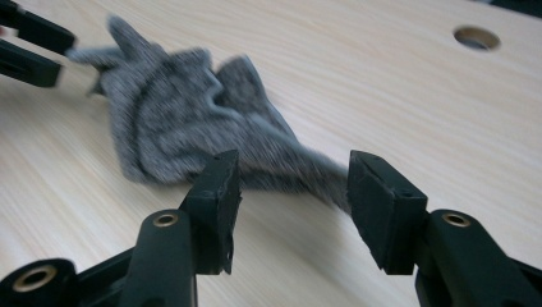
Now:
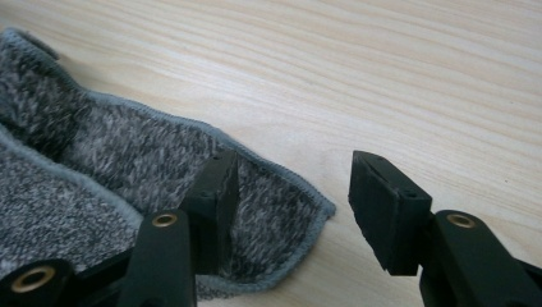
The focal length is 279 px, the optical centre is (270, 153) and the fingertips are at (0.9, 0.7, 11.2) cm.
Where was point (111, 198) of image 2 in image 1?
[261, 210]
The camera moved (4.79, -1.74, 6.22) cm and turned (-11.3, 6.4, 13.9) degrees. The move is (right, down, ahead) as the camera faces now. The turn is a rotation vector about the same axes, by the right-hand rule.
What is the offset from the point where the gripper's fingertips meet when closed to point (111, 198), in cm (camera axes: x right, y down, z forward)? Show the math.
Match in image 1: (261, 210)
Lens distortion: small
Corrected for the turn = (261, 210) rotated by (11.3, -6.4, -13.9) degrees = (238, 159)
Disparity in x = 238 - 111 = 127 px
Pixels from centre = 238 - 270 = -32 px
Depth = (focal length * move right - pixels from centre * move ahead) / disparity = (279 * 4.79 - (-32) * 6.22) / 127 = (1336.41 - (-199.04)) / 127 = 1535.45 / 127 = 12.1 cm
Right of the camera = (x - centre x) * depth / focal length = (111 - 270) * 12.1 / 279 = -6.9 cm
Down from the camera = (y - centre y) * depth / focal length = (198 - 153) * 12.1 / 279 = 2.0 cm
From the fingertips = (right, down, depth) - fingertips = (-6.9, 2.0, 12.1) - (0.9, 0.7, 11.2) = (-7.8, 1.3, 0.9) cm
Between the fingers? no
